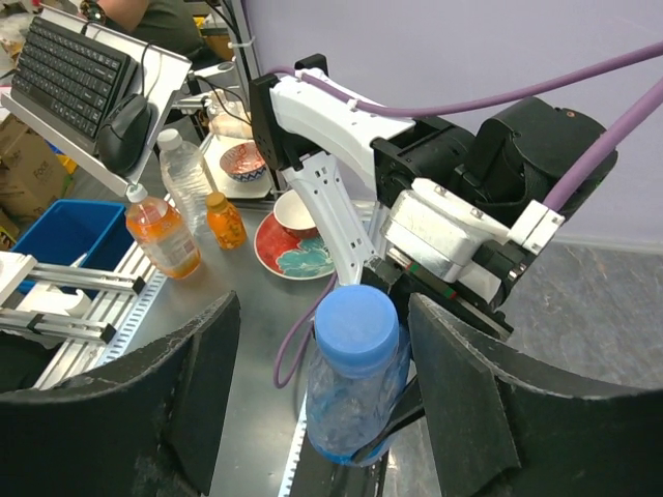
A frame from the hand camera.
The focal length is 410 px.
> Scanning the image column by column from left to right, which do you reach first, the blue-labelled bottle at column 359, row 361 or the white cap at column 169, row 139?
the white cap
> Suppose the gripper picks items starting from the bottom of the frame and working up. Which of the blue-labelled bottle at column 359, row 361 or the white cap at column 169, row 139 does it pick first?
the blue-labelled bottle
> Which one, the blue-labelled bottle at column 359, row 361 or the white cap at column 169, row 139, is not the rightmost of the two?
the white cap
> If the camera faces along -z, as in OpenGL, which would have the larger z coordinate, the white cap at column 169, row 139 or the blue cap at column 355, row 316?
the blue cap
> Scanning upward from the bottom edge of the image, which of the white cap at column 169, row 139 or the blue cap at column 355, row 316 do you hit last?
the white cap
